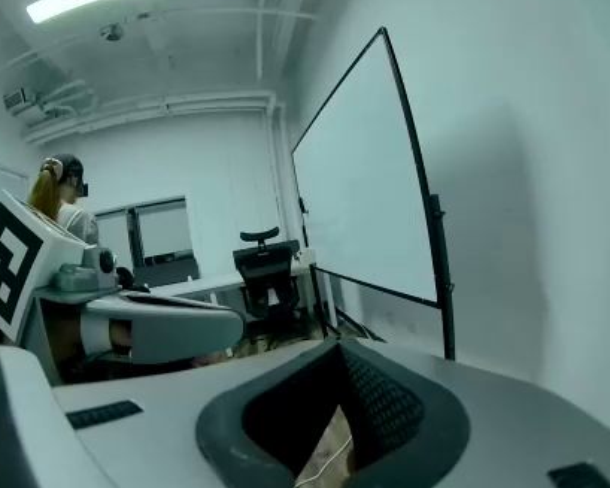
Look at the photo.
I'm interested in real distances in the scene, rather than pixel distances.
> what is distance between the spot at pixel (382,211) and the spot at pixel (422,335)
3.2 feet
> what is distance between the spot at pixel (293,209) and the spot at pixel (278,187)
1.2 feet
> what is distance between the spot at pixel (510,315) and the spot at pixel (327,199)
3.3 feet
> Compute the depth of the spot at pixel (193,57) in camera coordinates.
7.7 feet
